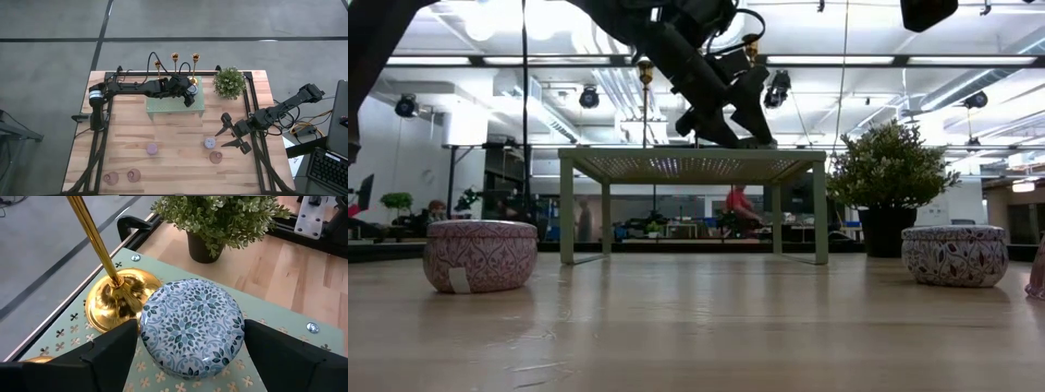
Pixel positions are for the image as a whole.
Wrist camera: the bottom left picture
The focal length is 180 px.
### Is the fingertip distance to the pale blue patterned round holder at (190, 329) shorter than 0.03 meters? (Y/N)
Y.

